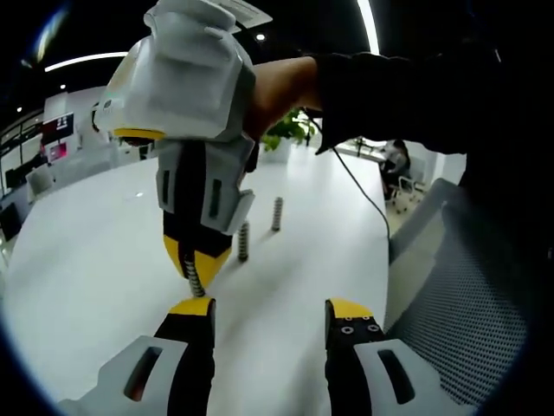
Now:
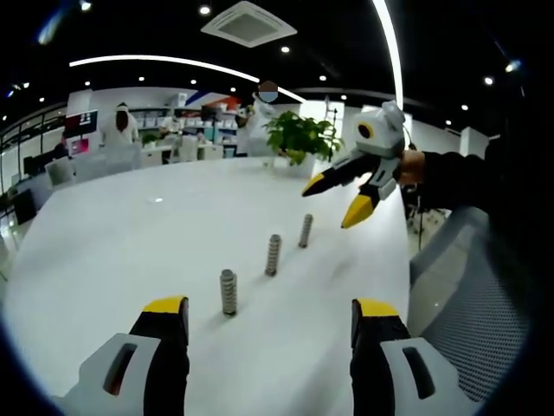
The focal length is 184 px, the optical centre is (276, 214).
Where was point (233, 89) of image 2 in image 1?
hidden
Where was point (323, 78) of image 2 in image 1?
hidden
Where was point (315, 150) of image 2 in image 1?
[290, 134]
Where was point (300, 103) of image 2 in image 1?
hidden
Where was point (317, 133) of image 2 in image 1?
[291, 118]
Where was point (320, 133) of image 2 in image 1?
[294, 118]
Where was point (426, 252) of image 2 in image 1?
[405, 231]
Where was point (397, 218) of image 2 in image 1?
[375, 198]
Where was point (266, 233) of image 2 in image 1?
hidden
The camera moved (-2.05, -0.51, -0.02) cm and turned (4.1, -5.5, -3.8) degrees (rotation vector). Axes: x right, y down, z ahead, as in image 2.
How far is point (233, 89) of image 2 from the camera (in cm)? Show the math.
Match in image 1: hidden, so can't triangulate
Estimated depth ≈ 420.4 cm
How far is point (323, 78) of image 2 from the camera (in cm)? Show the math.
Match in image 1: hidden, so can't triangulate
Estimated depth ≈ 348.4 cm
